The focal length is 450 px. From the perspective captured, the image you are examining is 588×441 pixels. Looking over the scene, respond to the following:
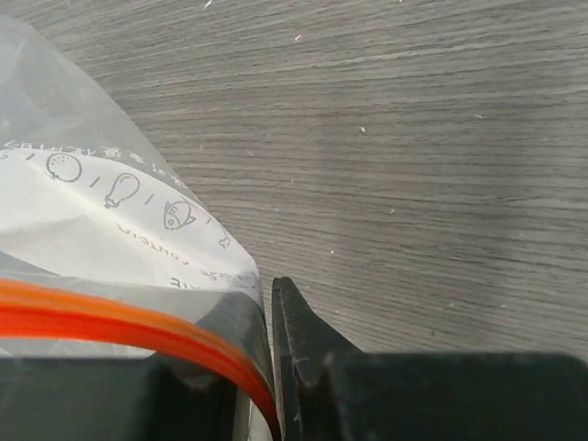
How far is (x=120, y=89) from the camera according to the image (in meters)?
0.28

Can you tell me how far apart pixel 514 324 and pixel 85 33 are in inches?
12.32

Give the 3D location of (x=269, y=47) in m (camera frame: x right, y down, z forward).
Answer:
(-0.011, -0.081, 0.211)

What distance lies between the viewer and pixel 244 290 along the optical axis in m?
0.14

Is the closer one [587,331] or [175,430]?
[175,430]

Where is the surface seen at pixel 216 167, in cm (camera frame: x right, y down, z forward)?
(-4.1, -2.8, 23.5)

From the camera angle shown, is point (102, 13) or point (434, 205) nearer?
point (434, 205)

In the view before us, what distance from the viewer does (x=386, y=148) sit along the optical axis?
17.9 centimetres

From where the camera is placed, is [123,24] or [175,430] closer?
[175,430]

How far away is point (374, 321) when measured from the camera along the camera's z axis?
185 millimetres

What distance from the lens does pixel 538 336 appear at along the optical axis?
150 millimetres

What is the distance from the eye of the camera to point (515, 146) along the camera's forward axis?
152mm

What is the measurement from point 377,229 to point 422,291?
30 millimetres

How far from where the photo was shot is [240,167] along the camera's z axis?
0.23 metres

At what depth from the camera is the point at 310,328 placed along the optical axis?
9.7 centimetres

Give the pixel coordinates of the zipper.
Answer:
(48, 317)

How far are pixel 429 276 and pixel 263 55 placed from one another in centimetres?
12.6

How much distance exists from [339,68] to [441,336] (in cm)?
11.4
